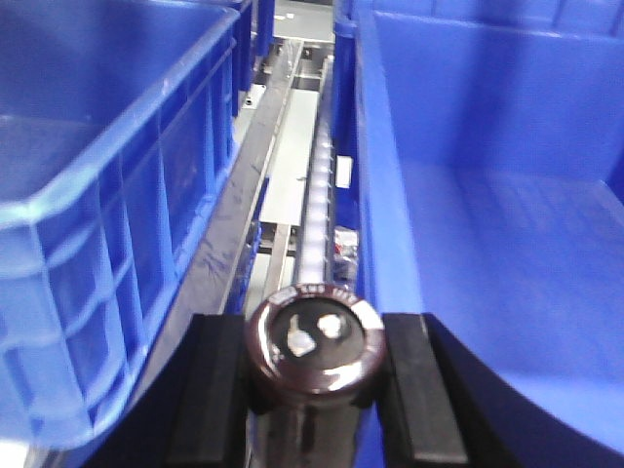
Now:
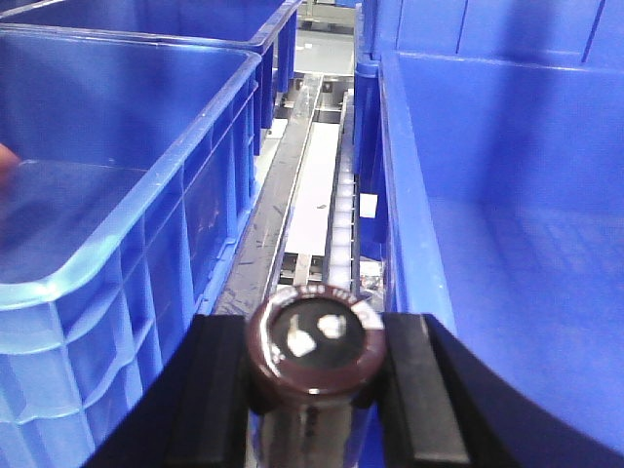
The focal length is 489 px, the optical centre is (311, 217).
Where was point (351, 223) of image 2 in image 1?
[328, 185]
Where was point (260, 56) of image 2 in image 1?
[238, 12]
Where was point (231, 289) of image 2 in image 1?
[209, 241]
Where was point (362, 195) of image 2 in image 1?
[338, 158]
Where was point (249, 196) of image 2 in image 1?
[227, 155]
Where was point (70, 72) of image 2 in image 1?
[44, 25]
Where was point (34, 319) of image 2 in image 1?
[15, 242]
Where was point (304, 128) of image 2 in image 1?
[283, 91]
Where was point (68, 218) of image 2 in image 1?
[44, 173]
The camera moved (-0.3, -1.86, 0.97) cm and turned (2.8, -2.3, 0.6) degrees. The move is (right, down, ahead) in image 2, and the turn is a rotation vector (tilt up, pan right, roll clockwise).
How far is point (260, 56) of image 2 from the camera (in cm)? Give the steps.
In image 1: (238, 12)
Lens distortion: small
With the camera's turn undone = (238, 12) rotated by (-2.8, 2.3, -0.6) degrees = (257, 41)
Disparity in y = 41 - 56 = -15 px
Pixels from centre = 41 - 217 = -176 px
Depth = (focal length * move down - pixels from centre * move ahead) / disparity = (489 * (-1.86) - (-176) * 0.97) / (-15) = (-909.54 - (-170.72)) / (-15) = -738.82 / (-15) = 49.3 cm
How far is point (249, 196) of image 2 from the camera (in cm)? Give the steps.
In image 1: (227, 155)
Lens distortion: small
With the camera's turn undone = (227, 155) rotated by (-2.8, 2.3, -0.6) degrees = (247, 180)
Disparity in y = 180 - 196 = -16 px
Pixels from centre = 180 - 217 = -37 px
Depth = (focal length * move down - pixels from centre * move ahead) / disparity = (489 * (-1.86) - (-37) * 0.97) / (-16) = (-909.54 - (-35.89)) / (-16) = -873.65 / (-16) = 54.6 cm
